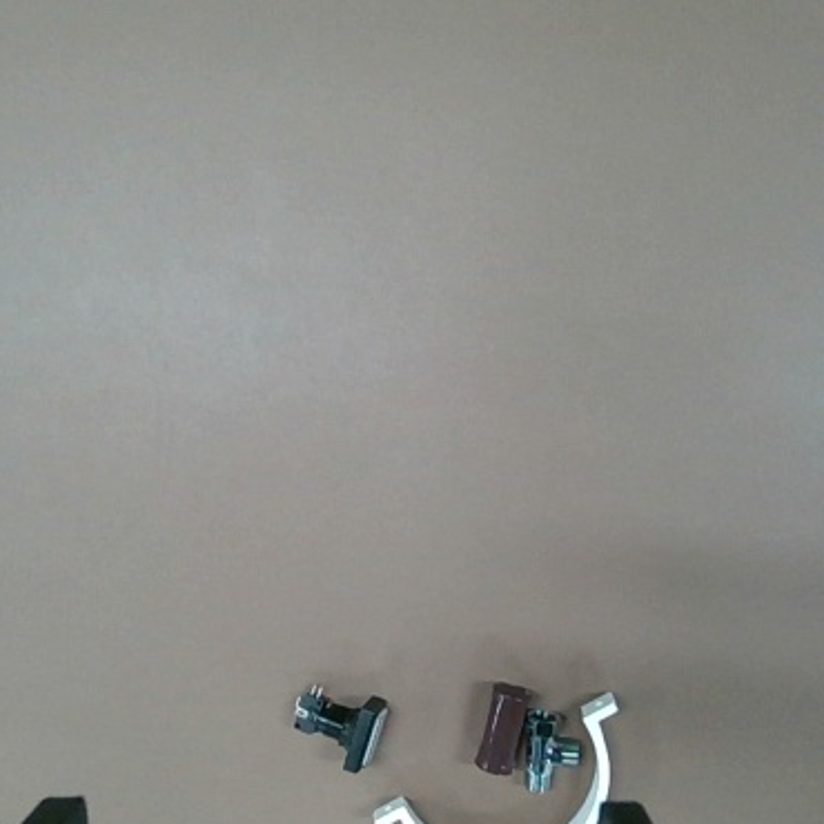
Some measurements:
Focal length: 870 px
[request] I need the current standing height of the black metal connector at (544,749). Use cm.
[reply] around 2.1 cm
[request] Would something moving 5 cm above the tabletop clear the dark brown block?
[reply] yep
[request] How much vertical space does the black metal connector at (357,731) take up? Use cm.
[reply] around 2.7 cm
